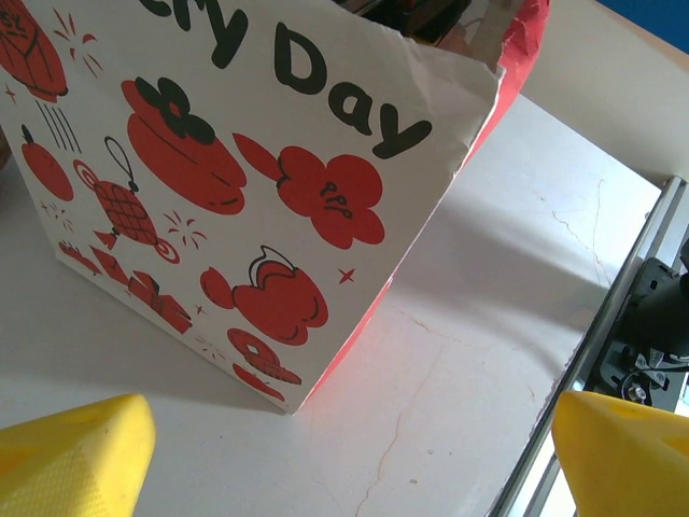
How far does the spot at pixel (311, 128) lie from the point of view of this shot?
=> Close to 11.9 centimetres.
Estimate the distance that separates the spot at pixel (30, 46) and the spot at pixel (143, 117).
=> Around 5.4 centimetres, point to point.
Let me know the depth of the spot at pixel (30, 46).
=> About 15.8 centimetres.
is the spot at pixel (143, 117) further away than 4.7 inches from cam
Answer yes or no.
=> yes
